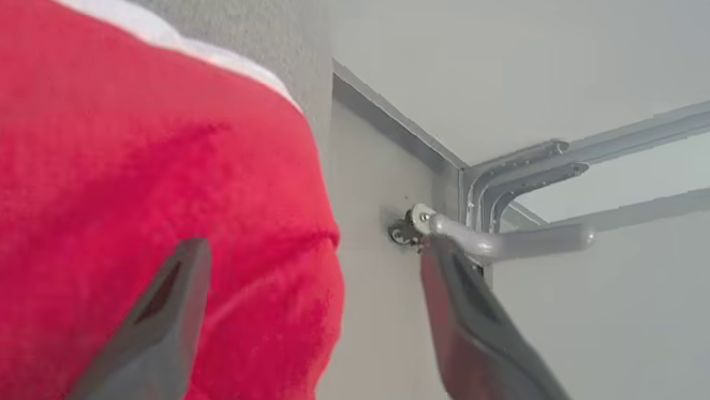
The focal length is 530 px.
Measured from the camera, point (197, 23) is 19 centimeters away.
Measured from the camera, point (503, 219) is 92 centimeters away.
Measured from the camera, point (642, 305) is 61 centimeters away.
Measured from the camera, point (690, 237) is 61 centimeters away.
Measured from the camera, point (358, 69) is 70 centimeters away.
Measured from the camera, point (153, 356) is 8 centimeters away.
